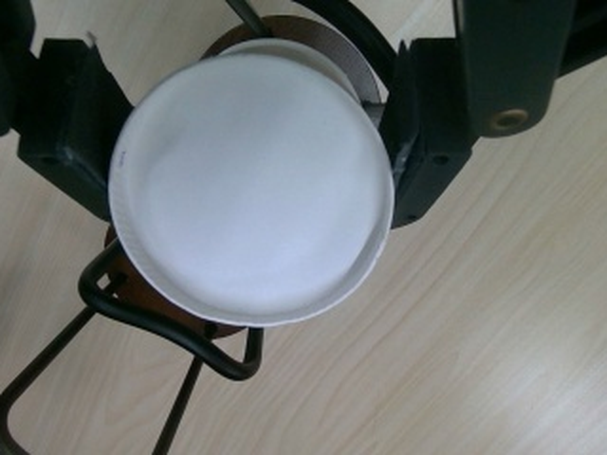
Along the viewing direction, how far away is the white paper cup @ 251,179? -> 7.7 centimeters.
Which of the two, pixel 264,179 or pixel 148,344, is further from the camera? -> Pixel 148,344.
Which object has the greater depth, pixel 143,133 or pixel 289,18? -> Pixel 289,18.
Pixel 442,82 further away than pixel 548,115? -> Nope.
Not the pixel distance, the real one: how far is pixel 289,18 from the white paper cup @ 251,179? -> 15.8 centimeters.
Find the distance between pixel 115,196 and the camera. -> 7.6 centimeters.
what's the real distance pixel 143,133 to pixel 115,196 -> 1.3 centimeters.
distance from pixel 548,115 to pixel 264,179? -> 21.9 centimeters.
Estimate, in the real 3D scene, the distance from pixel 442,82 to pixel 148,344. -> 27.1 centimeters.
